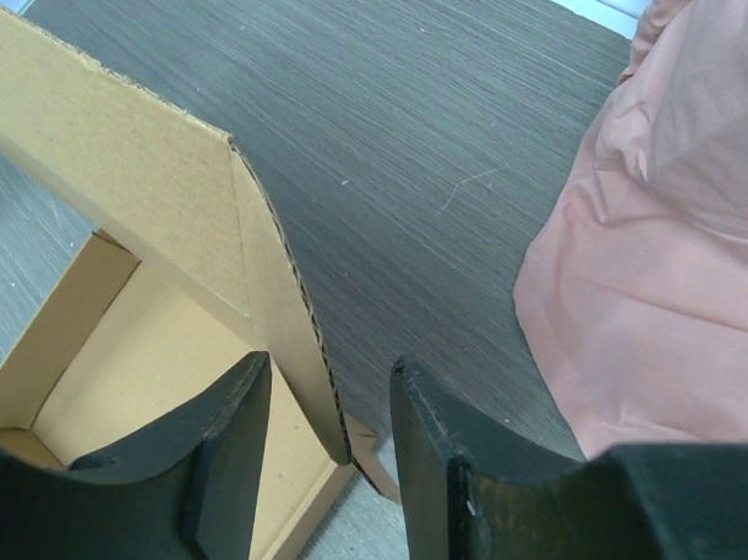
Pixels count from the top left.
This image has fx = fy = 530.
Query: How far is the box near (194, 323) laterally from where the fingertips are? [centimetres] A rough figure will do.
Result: Left: 11 cm
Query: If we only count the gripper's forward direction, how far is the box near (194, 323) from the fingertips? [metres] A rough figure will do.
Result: 0.18 m
